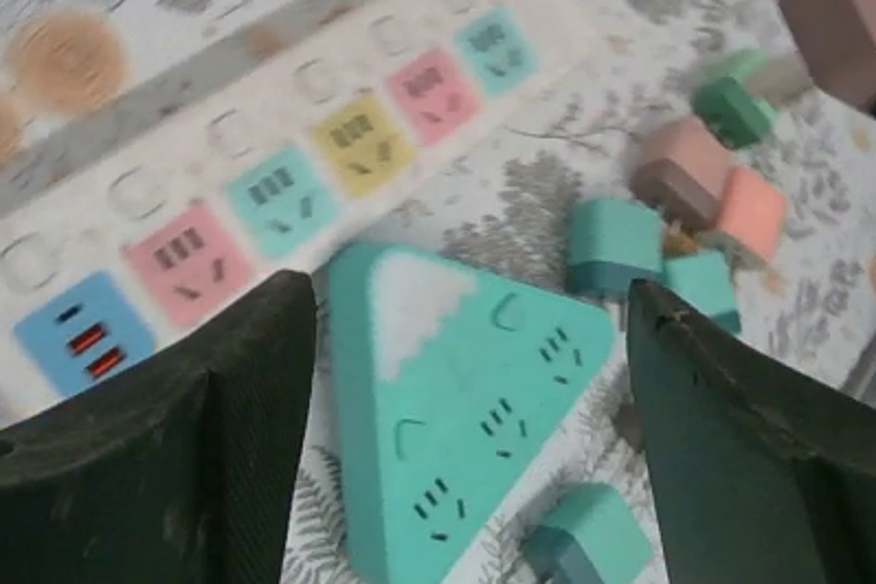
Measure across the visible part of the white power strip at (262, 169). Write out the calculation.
Actual size ≈ 7.6 cm
Edges: (217, 92), (318, 264)
Size in the image = √((318 - 217)² + (264 - 92)²) = 199 px
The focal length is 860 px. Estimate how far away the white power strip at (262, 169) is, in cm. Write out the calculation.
Depth = focal length · actual size / size in the image = 860 · 7.6 / 199 = 32.8 cm
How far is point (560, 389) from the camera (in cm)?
37.3
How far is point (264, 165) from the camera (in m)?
0.328
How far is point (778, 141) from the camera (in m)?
0.523
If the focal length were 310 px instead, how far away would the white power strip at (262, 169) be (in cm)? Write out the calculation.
Depth = focal length · actual size / size in the image = 310 · 7.6 / 199 = 11.8 cm
